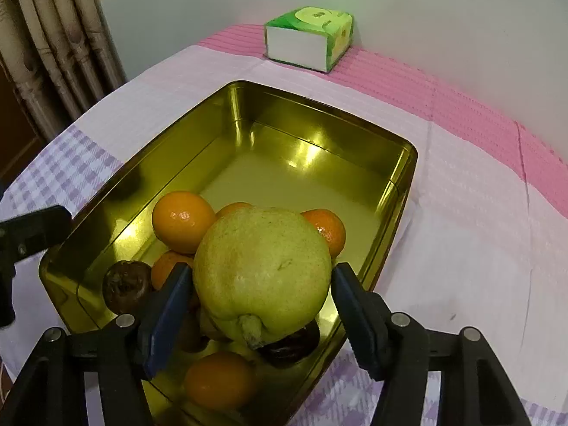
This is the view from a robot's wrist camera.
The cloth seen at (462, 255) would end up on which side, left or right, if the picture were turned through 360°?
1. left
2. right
2.
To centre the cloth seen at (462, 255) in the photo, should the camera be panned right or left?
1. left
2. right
2.
